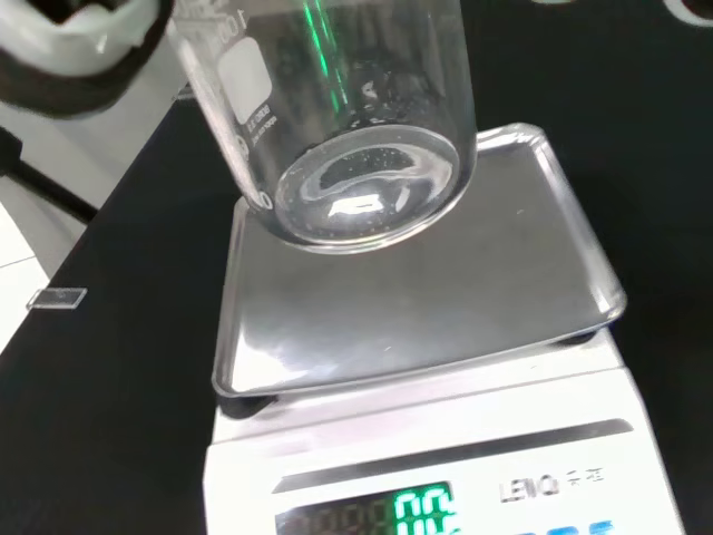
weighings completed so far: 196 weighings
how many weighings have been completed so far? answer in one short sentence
196 weighings have been completed so far.

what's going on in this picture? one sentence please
a clear glass beaker is tilted over the metal plate of a white digital scale on a black surface.

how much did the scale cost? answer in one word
unknown

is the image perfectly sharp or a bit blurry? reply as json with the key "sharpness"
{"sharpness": "a bit blurry"}

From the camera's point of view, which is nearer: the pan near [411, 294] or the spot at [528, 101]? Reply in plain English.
The pan near [411, 294], I think.

